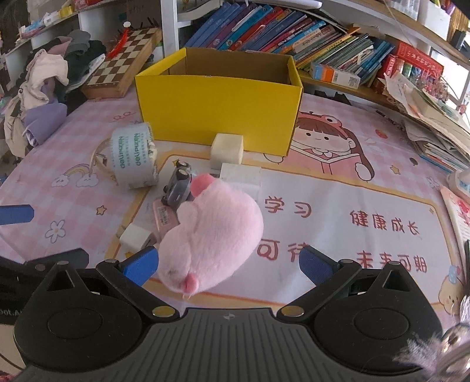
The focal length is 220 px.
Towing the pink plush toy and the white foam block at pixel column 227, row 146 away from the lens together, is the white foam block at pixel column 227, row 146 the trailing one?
no
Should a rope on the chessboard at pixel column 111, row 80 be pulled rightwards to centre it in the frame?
yes
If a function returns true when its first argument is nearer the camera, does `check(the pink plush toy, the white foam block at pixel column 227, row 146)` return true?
yes
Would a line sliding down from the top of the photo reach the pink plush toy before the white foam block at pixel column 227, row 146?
no
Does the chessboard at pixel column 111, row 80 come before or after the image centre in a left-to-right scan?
before
